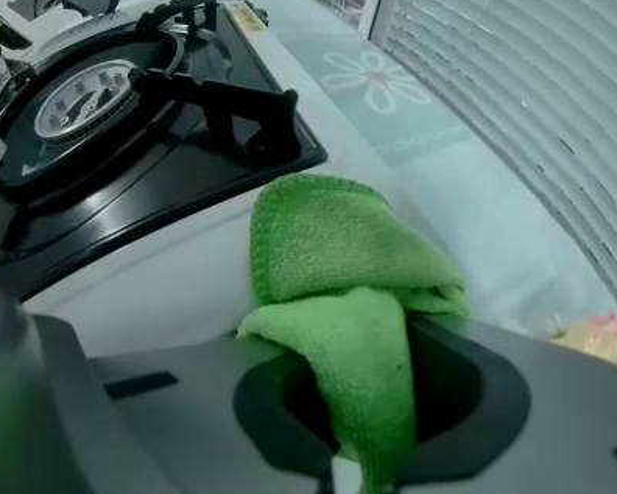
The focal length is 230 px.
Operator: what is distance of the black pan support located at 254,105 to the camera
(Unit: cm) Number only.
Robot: 8.1
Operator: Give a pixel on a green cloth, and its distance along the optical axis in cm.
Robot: 337,261, 9.7 centimeters
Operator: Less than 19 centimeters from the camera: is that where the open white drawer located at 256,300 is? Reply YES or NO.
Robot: not in the image
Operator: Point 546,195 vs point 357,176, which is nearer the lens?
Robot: point 357,176
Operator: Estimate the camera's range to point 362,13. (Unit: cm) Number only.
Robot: 27.0
